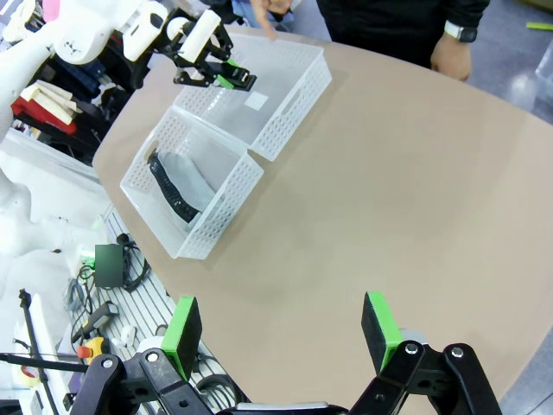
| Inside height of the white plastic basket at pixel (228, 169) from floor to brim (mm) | 71 |
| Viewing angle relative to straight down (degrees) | 36 |
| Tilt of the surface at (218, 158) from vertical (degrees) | 89 |
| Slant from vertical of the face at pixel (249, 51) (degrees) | 9 |
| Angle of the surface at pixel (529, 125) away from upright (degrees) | 90 |
